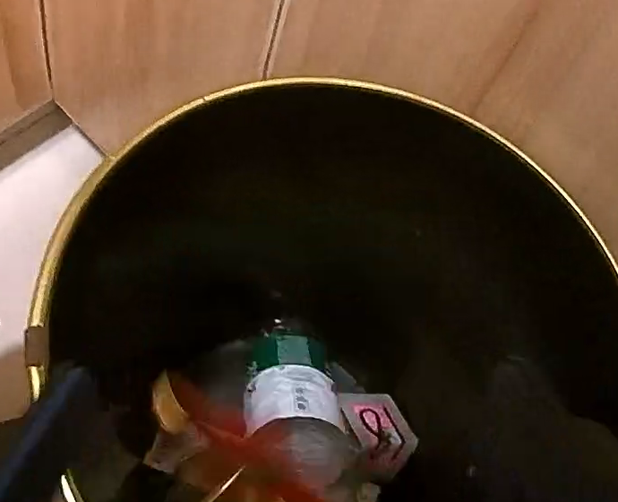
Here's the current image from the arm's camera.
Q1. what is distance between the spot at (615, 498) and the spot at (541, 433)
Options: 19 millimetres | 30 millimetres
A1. 19 millimetres

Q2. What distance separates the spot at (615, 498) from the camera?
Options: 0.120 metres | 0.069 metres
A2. 0.069 metres

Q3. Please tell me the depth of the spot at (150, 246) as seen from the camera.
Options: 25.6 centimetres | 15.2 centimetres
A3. 25.6 centimetres

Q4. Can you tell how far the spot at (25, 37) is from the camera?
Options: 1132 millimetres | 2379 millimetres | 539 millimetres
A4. 539 millimetres

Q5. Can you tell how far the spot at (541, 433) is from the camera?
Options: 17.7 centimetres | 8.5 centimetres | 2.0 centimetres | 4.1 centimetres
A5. 8.5 centimetres

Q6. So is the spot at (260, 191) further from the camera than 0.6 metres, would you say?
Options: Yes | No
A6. No

